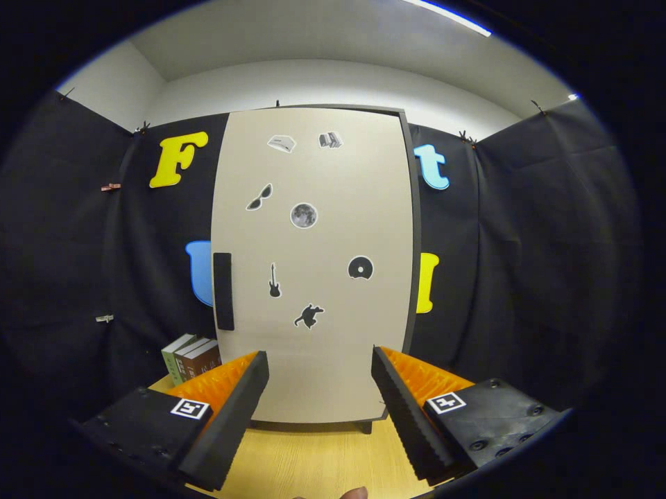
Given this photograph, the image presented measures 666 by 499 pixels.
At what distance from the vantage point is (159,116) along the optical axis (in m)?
0.679

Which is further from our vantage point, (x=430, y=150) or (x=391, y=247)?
(x=430, y=150)

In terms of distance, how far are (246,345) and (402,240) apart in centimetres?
31.3

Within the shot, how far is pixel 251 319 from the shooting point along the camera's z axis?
1.025 ft

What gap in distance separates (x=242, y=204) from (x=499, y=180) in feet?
3.434

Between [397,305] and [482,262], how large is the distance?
0.799 m

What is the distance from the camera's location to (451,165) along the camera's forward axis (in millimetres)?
894

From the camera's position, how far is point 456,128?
2.981 ft

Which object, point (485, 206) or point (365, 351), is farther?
point (485, 206)

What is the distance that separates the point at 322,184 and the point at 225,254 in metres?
0.187

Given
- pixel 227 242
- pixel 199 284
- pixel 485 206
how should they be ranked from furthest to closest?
pixel 485 206 → pixel 199 284 → pixel 227 242

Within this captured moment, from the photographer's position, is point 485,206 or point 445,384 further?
point 485,206

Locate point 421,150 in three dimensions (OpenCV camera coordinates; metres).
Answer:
(0.400, -0.507, 0.874)

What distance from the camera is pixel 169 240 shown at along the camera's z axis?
0.677m

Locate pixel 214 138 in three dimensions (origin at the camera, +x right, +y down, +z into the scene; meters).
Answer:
(-0.446, -0.505, 0.696)

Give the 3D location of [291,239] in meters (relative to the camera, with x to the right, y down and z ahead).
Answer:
(-0.059, -0.017, 0.323)

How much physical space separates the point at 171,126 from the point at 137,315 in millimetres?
942

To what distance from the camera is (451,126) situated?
2.974 ft

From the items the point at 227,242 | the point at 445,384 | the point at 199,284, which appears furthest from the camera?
the point at 199,284

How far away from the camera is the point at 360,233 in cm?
33.9

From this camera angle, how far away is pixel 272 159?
320 mm

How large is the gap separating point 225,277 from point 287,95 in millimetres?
971

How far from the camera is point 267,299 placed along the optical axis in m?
0.317
